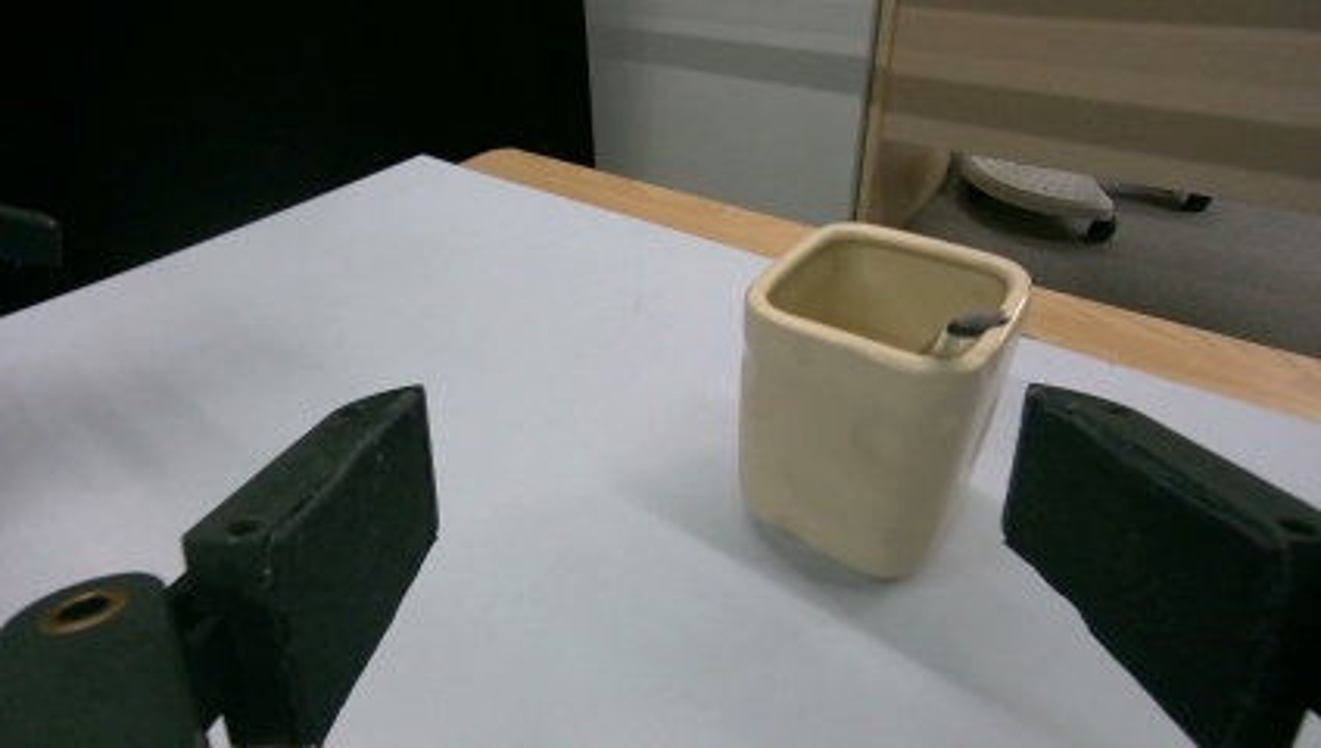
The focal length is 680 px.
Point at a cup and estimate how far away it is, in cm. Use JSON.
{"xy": [870, 400], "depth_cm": 20.9}
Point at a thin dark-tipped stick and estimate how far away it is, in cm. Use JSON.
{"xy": [976, 328], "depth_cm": 17.8}
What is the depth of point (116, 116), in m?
1.07
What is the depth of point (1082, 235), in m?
1.70
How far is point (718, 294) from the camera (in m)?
0.43
